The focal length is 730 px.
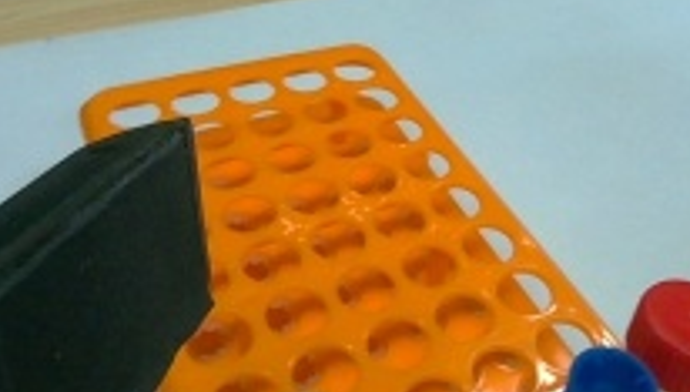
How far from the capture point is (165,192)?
8.4cm

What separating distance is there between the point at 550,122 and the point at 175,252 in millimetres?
315

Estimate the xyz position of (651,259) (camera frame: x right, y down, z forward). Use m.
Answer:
(0.133, 0.029, 0.303)

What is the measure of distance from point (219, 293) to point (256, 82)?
10.6 cm

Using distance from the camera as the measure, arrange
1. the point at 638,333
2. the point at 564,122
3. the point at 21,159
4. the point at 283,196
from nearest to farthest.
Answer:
the point at 638,333 → the point at 283,196 → the point at 21,159 → the point at 564,122

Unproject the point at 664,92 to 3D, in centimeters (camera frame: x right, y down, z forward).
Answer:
(18.7, -6.0, 39.7)

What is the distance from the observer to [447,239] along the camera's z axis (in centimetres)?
24.6

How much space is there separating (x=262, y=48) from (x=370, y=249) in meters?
0.204

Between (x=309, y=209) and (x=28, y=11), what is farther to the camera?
(x=28, y=11)

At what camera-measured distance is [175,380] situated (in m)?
0.209

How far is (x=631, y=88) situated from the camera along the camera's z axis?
397mm

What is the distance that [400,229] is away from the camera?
0.257 m

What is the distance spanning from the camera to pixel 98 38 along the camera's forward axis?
41.4 centimetres

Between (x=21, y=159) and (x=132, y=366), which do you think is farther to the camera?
(x=21, y=159)

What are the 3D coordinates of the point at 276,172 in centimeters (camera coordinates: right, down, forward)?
(-2.3, -0.9, 26.8)

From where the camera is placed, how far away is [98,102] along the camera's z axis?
11.60 inches

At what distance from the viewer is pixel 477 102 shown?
0.383 meters

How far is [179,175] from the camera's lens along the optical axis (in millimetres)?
86

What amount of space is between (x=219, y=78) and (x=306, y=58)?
0.125ft

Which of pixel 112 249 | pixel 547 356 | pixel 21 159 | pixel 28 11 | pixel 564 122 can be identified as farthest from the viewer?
pixel 28 11

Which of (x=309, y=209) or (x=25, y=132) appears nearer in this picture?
(x=309, y=209)

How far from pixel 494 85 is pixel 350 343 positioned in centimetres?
22.0

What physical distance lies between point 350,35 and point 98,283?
368mm
